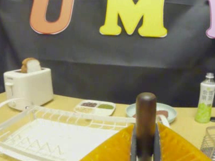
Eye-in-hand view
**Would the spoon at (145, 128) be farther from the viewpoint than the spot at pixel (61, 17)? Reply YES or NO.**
NO.

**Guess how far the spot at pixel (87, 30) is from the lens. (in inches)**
About 33.5 inches.

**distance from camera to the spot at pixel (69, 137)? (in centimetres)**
About 44.4 centimetres.

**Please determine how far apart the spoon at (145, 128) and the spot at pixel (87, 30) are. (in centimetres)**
About 81.0 centimetres.

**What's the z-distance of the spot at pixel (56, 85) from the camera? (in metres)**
About 0.925 metres.

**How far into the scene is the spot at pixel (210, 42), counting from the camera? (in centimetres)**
About 73.1 centimetres.

